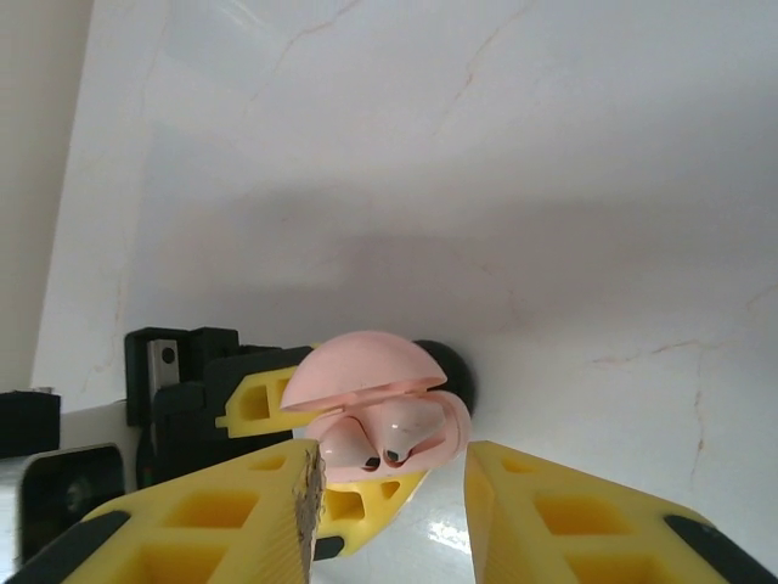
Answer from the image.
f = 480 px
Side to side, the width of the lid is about 2 centimetres.
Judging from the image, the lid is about 4 centimetres long.
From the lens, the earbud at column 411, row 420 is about 12 centimetres away.
